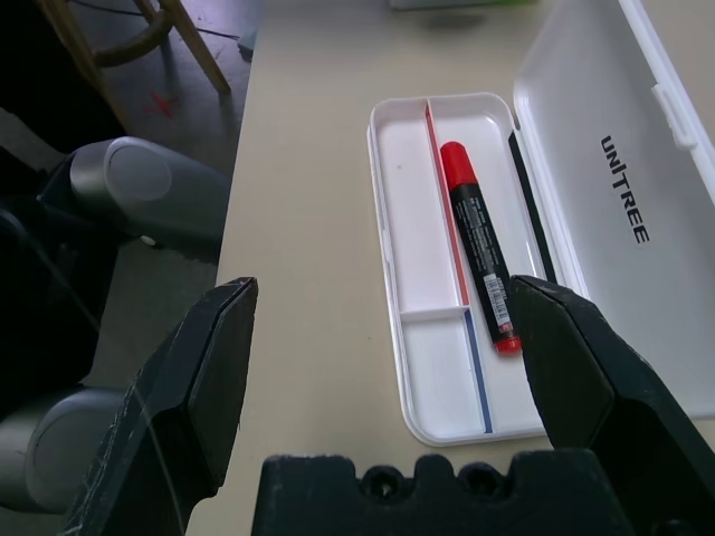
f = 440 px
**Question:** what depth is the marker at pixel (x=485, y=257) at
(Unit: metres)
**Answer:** 0.227 metres

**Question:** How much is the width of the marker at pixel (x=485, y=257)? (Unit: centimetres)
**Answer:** 1.7 centimetres

